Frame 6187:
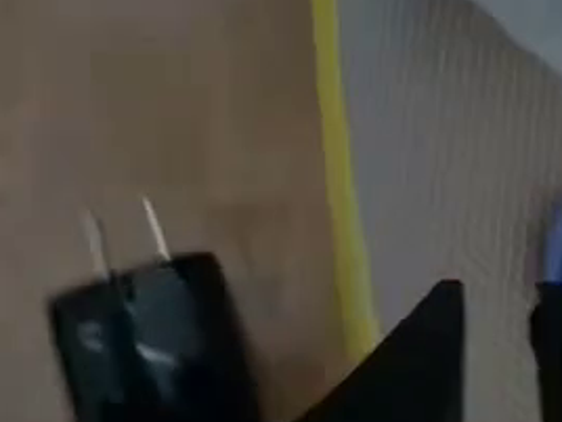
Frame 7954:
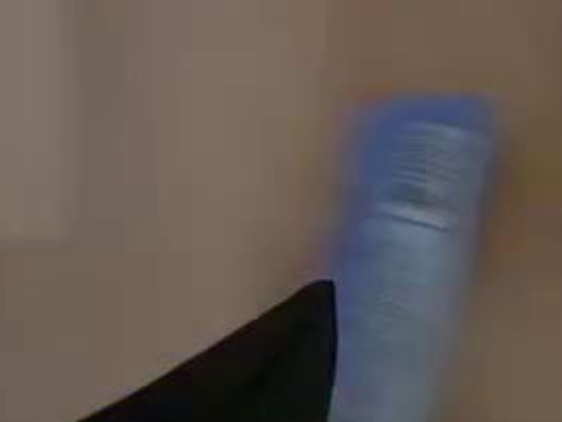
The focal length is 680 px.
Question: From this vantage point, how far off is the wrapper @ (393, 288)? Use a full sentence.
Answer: Seen from the camera, the wrapper @ (393, 288) lies at a depth of 165 mm.

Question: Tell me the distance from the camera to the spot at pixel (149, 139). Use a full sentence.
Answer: Judging by eye, the spot at pixel (149, 139) is 190 mm from the camera.

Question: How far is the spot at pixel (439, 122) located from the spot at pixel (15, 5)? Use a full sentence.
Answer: The straight-line distance between the spot at pixel (439, 122) and the spot at pixel (15, 5) is 119 mm.

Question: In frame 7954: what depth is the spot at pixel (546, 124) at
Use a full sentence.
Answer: The estimated depth of the spot at pixel (546, 124) from the camera is 189 mm.

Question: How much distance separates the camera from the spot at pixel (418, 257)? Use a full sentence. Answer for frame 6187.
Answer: The spot at pixel (418, 257) is at a depth of 164 mm.

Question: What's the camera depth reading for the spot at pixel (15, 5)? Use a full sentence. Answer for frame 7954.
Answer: The estimated depth of the spot at pixel (15, 5) from the camera is 202 mm.

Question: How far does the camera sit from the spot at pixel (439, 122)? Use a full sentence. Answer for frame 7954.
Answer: The camera is separated from the spot at pixel (439, 122) by 182 mm.

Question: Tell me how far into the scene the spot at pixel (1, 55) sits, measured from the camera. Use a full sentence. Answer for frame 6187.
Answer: From the lens, the spot at pixel (1, 55) is about 179 mm away.

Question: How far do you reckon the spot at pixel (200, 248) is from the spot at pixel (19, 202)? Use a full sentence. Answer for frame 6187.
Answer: As the crow flies, the spot at pixel (200, 248) to the spot at pixel (19, 202) is 41 mm.

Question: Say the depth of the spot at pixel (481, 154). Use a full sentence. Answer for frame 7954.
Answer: In camera coordinates, the spot at pixel (481, 154) has a depth of 185 mm.

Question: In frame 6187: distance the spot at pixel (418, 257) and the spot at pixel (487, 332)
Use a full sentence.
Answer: Between the spot at pixel (418, 257) and the spot at pixel (487, 332), the distance is 25 mm.

